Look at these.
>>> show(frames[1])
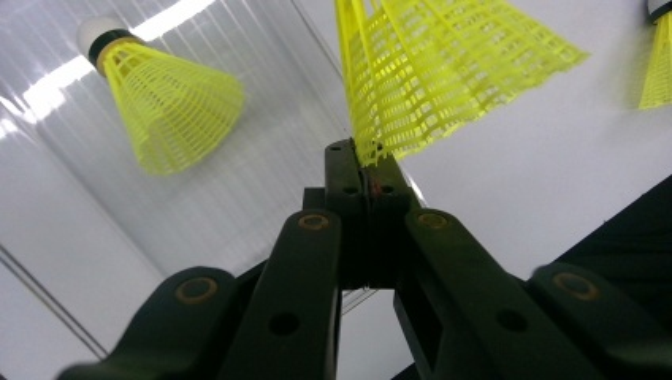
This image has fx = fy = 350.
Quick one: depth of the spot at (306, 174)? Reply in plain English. The camera is 22.4 cm from the spot at (306, 174).
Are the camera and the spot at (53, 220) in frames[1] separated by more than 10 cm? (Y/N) Y
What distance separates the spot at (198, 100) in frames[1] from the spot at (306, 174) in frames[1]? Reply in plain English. Straight line: 7.7 cm.
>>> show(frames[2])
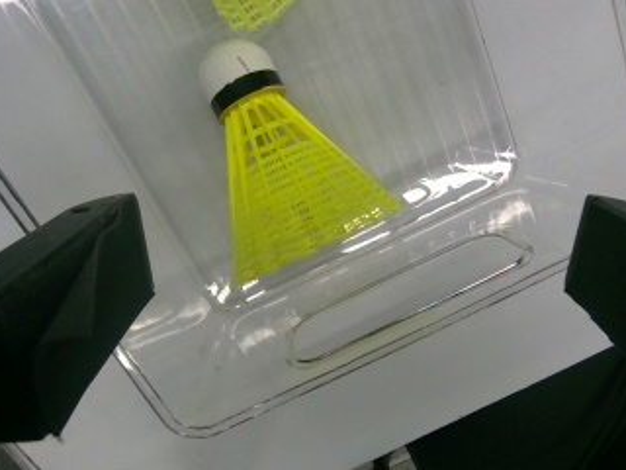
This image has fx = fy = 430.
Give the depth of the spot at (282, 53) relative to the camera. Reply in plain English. It's 16.8 cm away.
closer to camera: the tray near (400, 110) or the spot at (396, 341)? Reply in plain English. the tray near (400, 110)
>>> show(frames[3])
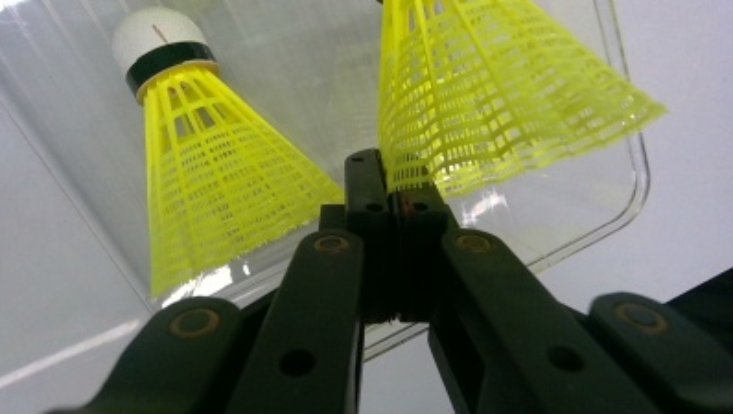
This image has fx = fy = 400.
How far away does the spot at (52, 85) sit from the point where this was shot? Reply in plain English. It's about 13.3 cm away.
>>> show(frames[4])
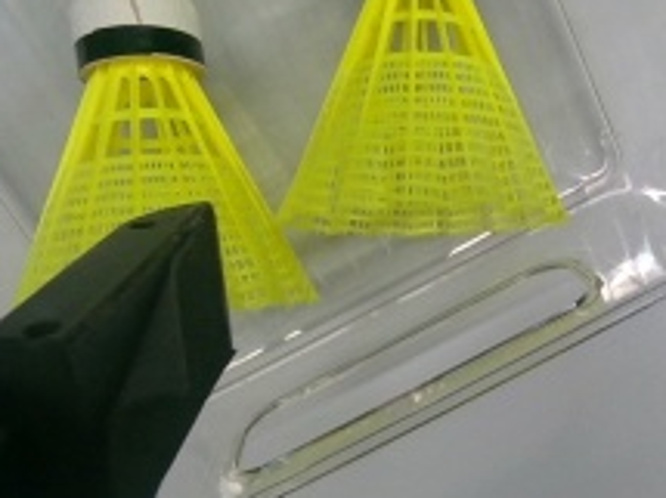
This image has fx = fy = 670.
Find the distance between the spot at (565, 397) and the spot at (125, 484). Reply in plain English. 15.9 cm or so.
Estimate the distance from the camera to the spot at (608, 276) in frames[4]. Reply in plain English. Its depth is about 19.3 cm.
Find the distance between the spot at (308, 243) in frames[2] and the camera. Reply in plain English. It's about 14.1 cm away.
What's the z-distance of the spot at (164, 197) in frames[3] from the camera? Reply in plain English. Close to 10.8 cm.
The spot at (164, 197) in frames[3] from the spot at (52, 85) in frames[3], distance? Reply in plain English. 6.9 cm
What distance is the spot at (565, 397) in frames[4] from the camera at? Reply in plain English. About 20.3 cm from the camera.
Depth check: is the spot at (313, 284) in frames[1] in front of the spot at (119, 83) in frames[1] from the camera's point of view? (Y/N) Y
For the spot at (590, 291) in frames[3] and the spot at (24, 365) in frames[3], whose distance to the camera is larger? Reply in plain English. I'd go with the spot at (590, 291) in frames[3].
